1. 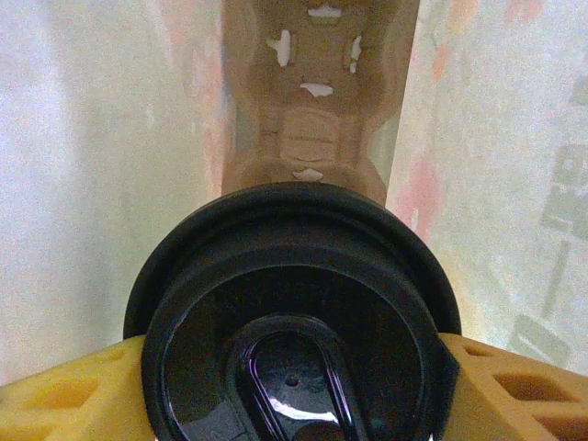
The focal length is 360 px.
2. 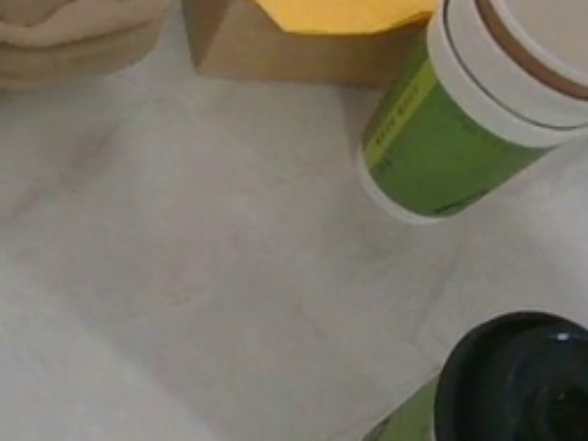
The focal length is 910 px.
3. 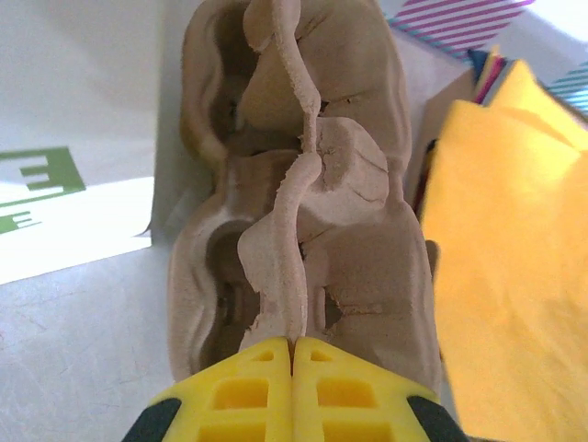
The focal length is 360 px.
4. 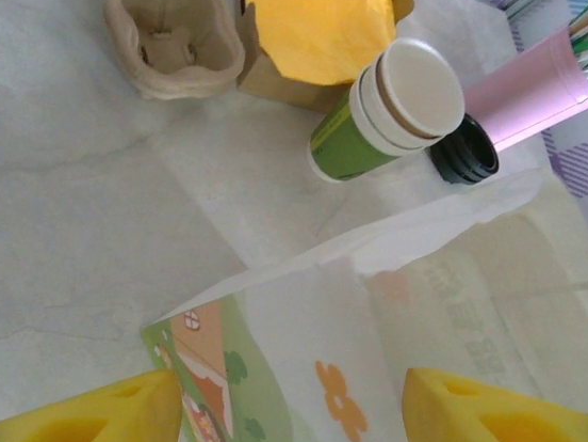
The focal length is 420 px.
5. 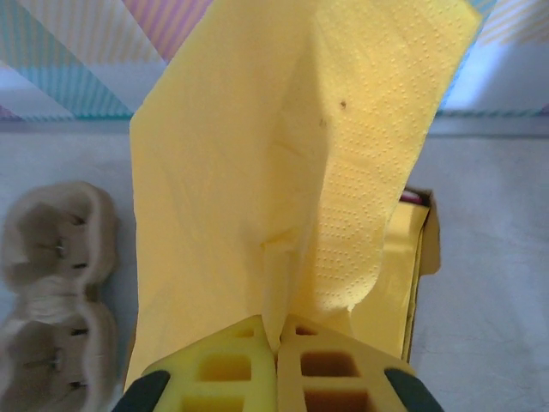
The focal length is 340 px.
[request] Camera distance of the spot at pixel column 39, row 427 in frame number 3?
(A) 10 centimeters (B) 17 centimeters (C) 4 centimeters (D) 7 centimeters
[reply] (B) 17 centimeters
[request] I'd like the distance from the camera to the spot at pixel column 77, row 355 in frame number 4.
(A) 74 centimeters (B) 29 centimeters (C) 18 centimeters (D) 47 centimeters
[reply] (B) 29 centimeters
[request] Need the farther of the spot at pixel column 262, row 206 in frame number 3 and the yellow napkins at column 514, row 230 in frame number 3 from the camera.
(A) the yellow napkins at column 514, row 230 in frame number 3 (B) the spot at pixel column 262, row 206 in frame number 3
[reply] (A) the yellow napkins at column 514, row 230 in frame number 3
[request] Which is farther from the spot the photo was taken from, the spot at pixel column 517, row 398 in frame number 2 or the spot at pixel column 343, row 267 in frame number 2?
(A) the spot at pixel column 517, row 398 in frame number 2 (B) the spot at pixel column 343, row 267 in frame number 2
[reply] (B) the spot at pixel column 343, row 267 in frame number 2
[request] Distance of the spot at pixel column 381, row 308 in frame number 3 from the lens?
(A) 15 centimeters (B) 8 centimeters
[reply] (A) 15 centimeters
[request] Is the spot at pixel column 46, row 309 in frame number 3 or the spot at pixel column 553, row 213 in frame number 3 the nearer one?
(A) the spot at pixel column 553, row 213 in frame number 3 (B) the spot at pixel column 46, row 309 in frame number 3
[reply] (B) the spot at pixel column 46, row 309 in frame number 3
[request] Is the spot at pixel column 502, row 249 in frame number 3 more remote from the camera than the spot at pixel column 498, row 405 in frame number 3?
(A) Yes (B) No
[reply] (A) Yes
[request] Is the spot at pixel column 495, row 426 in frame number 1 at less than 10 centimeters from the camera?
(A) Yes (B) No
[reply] (A) Yes
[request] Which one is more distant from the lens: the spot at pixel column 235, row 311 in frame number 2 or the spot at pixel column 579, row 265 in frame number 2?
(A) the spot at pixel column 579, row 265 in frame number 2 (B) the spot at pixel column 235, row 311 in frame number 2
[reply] (A) the spot at pixel column 579, row 265 in frame number 2
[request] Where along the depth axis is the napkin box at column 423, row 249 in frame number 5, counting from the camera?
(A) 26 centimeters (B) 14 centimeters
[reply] (A) 26 centimeters
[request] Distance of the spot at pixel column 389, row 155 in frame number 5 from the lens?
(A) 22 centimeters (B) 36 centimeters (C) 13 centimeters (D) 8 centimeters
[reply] (D) 8 centimeters
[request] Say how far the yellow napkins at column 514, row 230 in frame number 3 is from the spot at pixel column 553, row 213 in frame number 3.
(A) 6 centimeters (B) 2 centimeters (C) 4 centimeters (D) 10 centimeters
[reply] (C) 4 centimeters
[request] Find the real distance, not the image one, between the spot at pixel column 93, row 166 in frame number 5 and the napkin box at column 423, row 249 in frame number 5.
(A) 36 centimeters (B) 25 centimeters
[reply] (A) 36 centimeters
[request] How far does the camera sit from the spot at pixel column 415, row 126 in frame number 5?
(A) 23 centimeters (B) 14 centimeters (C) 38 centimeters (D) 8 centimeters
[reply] (D) 8 centimeters
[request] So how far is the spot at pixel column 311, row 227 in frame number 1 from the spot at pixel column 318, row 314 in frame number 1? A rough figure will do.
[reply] 2 centimeters
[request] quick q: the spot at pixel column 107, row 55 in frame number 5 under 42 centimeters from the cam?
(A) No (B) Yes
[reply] (B) Yes
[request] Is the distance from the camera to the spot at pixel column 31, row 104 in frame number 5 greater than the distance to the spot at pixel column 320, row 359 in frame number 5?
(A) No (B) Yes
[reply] (B) Yes
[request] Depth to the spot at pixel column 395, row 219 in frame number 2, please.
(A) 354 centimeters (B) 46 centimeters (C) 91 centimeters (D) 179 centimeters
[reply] (B) 46 centimeters
